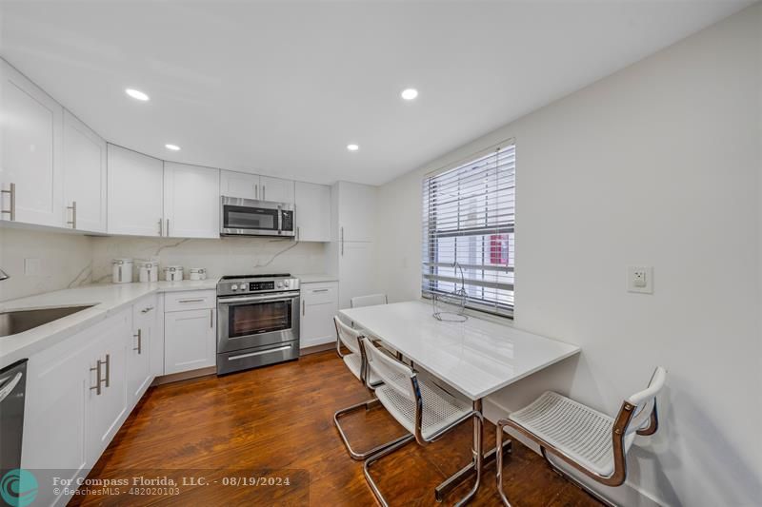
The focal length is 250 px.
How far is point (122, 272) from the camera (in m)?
2.520
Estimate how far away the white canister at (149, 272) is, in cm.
265.2
